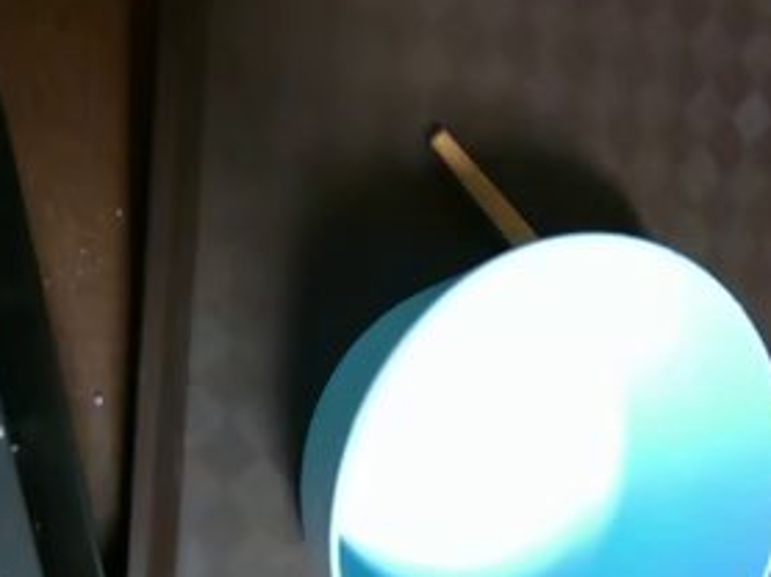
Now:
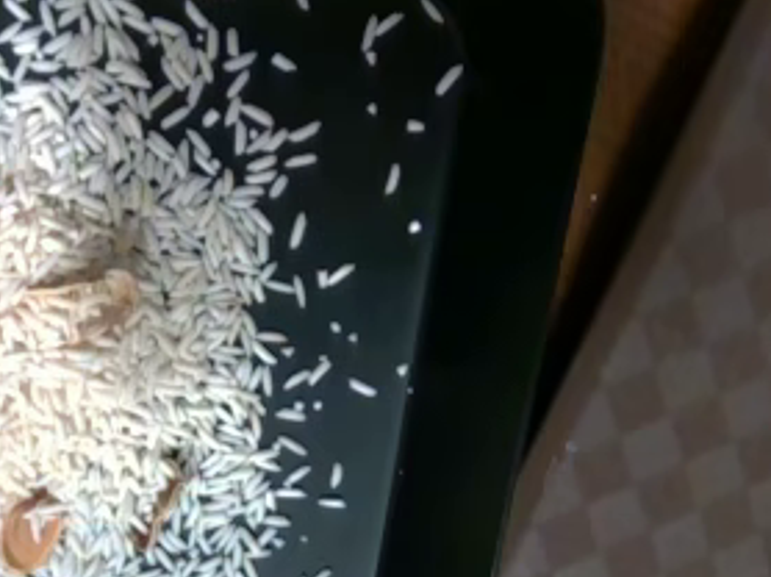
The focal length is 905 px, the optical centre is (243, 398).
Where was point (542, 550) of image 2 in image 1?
[204, 545]
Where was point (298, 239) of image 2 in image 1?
out of view
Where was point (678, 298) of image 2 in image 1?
[230, 277]
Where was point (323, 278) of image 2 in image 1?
out of view
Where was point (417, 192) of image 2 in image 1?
out of view
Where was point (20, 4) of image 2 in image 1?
out of view
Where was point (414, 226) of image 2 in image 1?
out of view
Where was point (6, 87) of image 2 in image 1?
out of view
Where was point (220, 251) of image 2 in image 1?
out of view
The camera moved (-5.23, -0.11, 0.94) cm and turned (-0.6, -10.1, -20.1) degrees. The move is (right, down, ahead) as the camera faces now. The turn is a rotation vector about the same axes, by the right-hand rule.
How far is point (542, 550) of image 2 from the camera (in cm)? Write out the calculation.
In image 1: (204, 545)
Lens distortion: small
Without the rotation = (204, 545) rotated by (0.6, 10.1, 20.1) degrees = (314, 541)
Disparity in x = 314 − 542 = -228 px
Pixels from centre = 314 − 243 = 71 px
Depth = (focal length × move right − pixels from centre × move ahead) ÷ disparity = (905 × (-5.23) − 71 × 0.94) ÷ (-228) = (-4733.15 − 66.74) ÷ (-228) = -4799.89 ÷ (-228) = 21.1 cm
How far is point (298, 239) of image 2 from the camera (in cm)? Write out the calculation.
In image 1: out of view, so can't triangulate
Depth ≈ 18.7 cm
